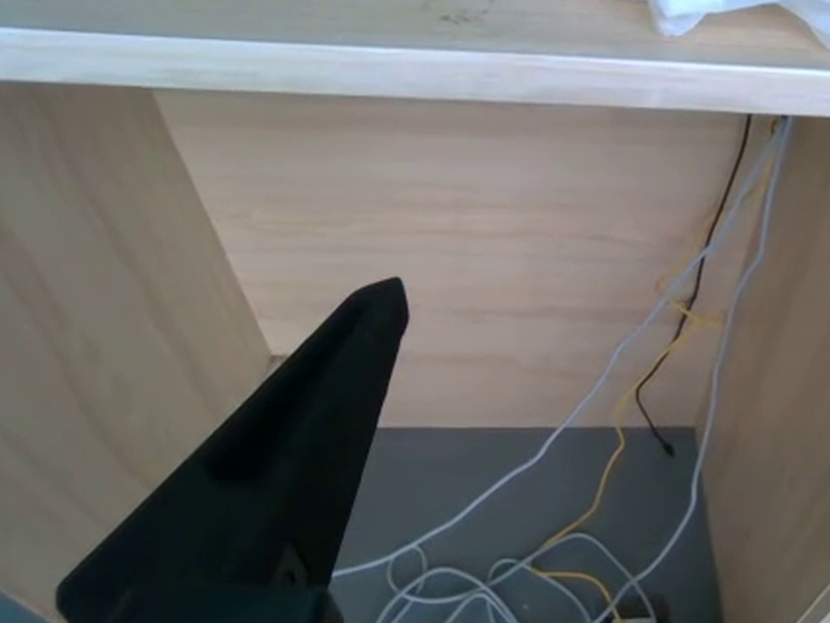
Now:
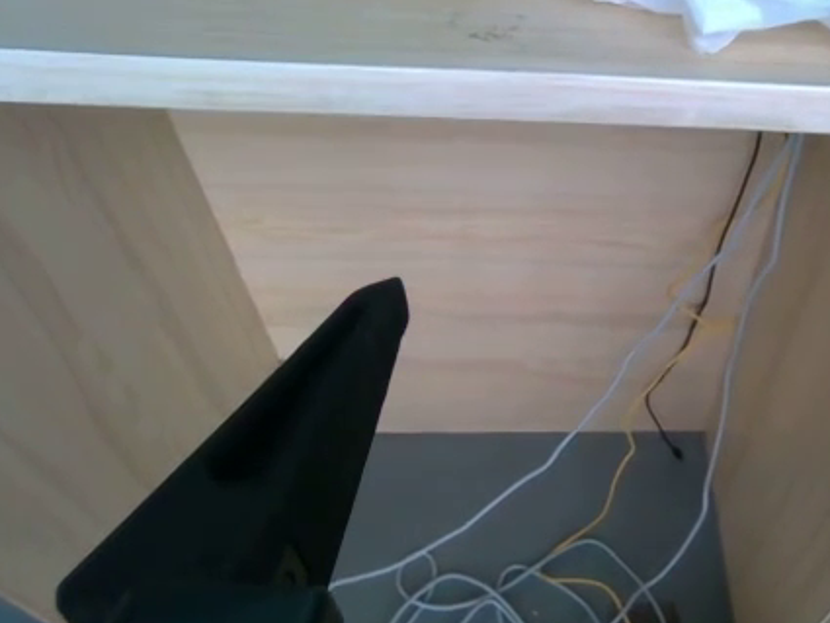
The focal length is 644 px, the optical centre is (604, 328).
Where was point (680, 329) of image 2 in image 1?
[670, 324]
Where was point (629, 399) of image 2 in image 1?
[618, 394]
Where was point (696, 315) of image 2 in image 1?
[686, 310]
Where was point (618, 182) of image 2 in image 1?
[606, 176]
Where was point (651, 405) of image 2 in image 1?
[641, 401]
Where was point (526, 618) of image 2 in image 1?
[516, 611]
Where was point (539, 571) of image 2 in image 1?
[530, 565]
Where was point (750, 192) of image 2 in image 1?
[738, 186]
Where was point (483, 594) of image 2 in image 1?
[473, 588]
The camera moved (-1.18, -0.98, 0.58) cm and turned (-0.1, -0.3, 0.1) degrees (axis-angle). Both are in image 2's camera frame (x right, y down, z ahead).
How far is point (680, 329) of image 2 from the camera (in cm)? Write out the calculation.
Same point in image 1: (670, 324)
Lens distortion: small
Without the rotation = (670, 324) rotated by (0.1, 0.3, -0.1) degrees = (673, 323)
Shift in x = 673 - 680 = -7 px, too small to triangulate
Estimated depth ≈ 101.6 cm
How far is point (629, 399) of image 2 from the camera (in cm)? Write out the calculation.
Same point in image 1: (618, 394)
Lens distortion: small
Without the rotation = (618, 394) rotated by (0.1, 0.3, -0.1) degrees = (621, 393)
Shift in x = 621 - 629 = -8 px, too small to triangulate
Estimated depth ≈ 114.6 cm
